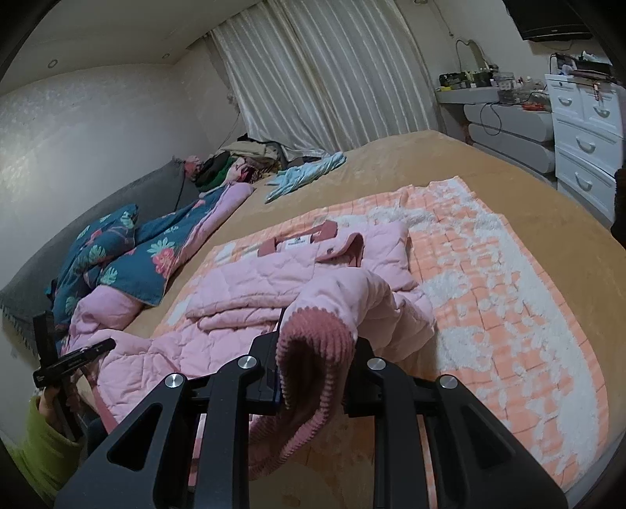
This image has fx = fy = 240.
Q1. I'm checking: pixel (x=495, y=323) further than 0.5 metres from the camera?
Options: Yes | No
A1. No

Q2. I'm checking: pixel (x=351, y=94) further than 1 metre from the camera?
Options: No | Yes
A2. Yes

Q3. I'm checking: pixel (x=381, y=140) further than 3 metres from the camera?
Options: No | Yes
A3. No

Q4. I'm checking: pixel (x=128, y=147) further than 0.8 metres from the camera?
Options: No | Yes
A4. Yes

Q5. I'm checking: pixel (x=343, y=135) further than 5 metres from the camera?
Options: No | Yes
A5. No

Q6. I'm checking: pixel (x=504, y=333) further than 0.15 metres from the camera?
Options: Yes | No
A6. Yes

Q7. Please verify whether the lens is less than 0.61 metres from pixel (x=411, y=140).
Options: Yes | No
A7. No

Q8. I'm wondering how far pixel (x=128, y=147) is from pixel (x=351, y=94).
Options: 2.4 metres | 4.3 metres | 7.6 metres
A8. 2.4 metres

